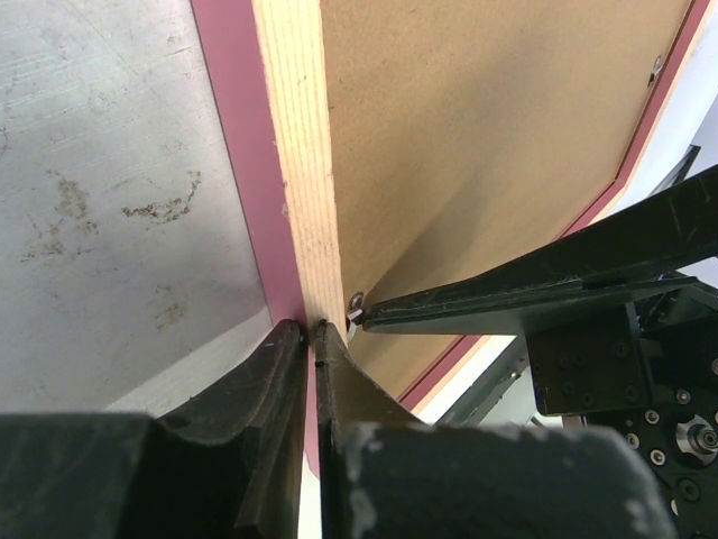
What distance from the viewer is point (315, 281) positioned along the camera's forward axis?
0.443ft

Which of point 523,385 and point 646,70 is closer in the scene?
point 646,70

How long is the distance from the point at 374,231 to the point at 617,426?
0.113 metres

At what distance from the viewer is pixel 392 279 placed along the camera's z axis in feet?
0.641

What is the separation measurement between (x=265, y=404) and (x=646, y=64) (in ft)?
1.139

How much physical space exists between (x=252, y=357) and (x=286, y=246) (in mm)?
31

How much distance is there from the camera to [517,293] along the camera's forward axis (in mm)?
165

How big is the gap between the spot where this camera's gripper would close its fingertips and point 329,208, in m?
0.043

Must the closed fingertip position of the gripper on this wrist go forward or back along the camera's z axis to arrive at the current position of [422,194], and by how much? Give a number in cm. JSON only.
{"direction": "forward", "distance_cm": 3.5}

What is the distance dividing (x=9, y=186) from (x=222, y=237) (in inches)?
2.04

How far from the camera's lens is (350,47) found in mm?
119

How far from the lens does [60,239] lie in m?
0.092

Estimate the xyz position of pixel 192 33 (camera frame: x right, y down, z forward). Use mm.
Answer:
(-33, -46, 93)

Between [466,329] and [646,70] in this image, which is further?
[646,70]

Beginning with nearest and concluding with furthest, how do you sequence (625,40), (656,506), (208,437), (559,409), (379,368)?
(656,506)
(208,437)
(559,409)
(379,368)
(625,40)

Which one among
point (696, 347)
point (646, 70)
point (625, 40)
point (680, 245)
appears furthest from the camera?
point (646, 70)

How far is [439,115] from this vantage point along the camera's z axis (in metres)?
0.165

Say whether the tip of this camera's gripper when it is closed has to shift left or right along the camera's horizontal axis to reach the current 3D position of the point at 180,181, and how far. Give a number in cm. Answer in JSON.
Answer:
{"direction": "left", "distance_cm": 2.5}

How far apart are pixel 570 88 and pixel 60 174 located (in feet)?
0.771

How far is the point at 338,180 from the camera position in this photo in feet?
0.457

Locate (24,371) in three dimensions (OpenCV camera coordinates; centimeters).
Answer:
(-7.3, 2.2, 10.0)

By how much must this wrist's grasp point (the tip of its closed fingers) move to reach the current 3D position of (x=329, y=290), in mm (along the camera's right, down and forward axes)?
(7, -13, -6)

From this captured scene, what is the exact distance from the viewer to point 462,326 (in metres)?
0.186

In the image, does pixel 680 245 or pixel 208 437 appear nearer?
pixel 208 437

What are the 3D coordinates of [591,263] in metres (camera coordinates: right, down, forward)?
(0.073, -0.002, 0.158)

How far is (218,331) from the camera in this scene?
143mm
